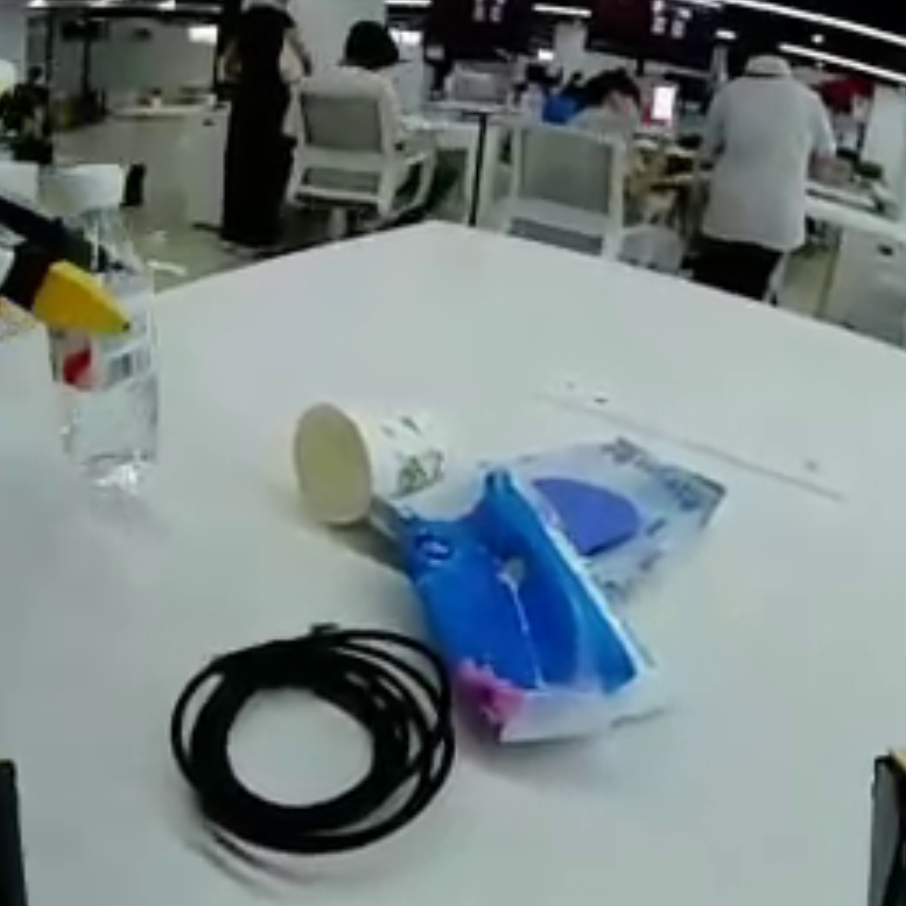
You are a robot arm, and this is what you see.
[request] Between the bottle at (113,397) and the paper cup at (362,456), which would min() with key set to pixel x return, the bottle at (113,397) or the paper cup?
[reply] the bottle
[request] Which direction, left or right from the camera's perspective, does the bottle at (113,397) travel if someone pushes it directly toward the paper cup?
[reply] right
